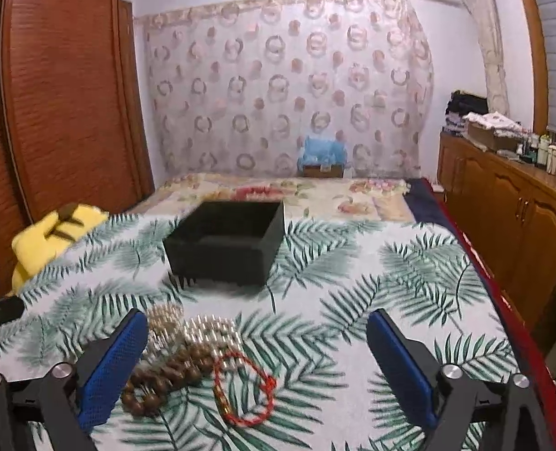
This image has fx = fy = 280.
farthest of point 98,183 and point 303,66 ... point 303,66
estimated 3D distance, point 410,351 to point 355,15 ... 2.3 meters
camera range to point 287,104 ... 2.0 meters
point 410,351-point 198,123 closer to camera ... point 410,351
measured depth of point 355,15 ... 1.6 meters
